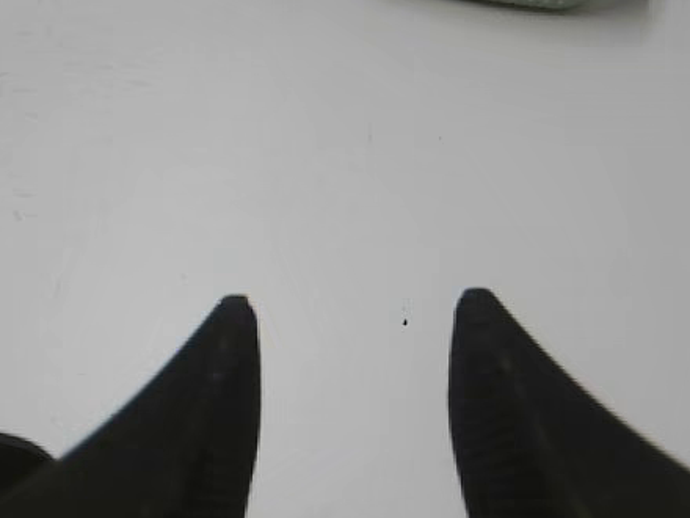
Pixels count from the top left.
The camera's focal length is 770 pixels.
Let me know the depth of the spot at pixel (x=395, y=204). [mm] 407
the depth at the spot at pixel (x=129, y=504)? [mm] 70
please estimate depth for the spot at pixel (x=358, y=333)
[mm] 367
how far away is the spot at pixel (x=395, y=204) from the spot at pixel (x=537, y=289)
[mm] 85
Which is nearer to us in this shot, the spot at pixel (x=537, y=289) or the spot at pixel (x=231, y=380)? spot at pixel (x=231, y=380)
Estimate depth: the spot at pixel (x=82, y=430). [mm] 342
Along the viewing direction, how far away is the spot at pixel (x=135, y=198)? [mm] 409
